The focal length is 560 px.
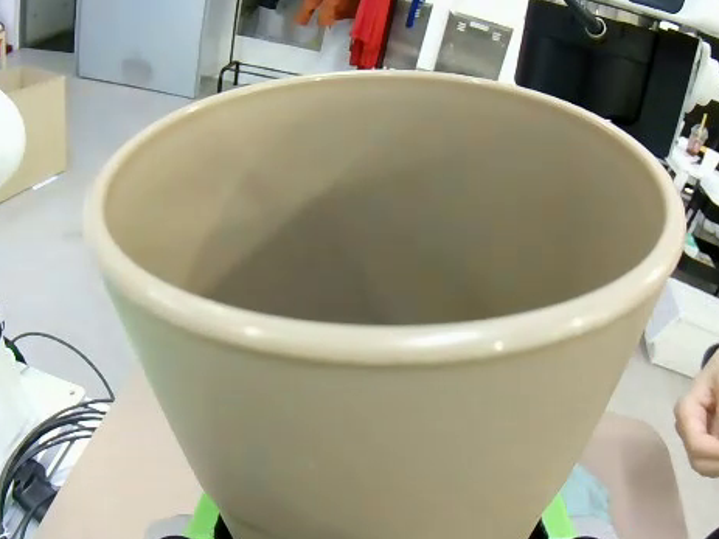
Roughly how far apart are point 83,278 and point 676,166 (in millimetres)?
2664

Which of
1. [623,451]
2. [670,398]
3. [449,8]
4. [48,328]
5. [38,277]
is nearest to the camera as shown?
[623,451]

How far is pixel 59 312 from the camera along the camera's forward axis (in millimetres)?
1778

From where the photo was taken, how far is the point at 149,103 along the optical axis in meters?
3.453

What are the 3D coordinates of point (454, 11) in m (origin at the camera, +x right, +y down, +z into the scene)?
(0.617, -1.729, 3.465)

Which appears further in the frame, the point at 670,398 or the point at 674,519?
the point at 670,398

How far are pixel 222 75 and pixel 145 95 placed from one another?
22.60 inches

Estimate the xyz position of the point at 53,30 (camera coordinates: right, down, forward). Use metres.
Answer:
(-2.840, -2.264, 4.394)

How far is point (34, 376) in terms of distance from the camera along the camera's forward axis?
2.033ft

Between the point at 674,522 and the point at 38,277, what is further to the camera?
the point at 38,277

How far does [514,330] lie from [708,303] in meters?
2.657

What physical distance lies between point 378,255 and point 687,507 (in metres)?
2.037

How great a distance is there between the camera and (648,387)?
2.114 metres

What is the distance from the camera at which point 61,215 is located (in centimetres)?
224.5

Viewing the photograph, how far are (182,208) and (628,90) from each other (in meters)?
0.214

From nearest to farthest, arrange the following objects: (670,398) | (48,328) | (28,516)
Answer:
(28,516), (48,328), (670,398)

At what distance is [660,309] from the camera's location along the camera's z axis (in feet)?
7.309

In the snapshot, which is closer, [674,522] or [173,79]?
[674,522]

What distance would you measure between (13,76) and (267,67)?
77.74 inches

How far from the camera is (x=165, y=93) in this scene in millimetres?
3633

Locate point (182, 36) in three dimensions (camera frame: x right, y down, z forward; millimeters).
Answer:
(-1164, -1543, 3381)

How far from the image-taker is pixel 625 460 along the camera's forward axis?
0.549 m

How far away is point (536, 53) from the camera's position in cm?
24.1
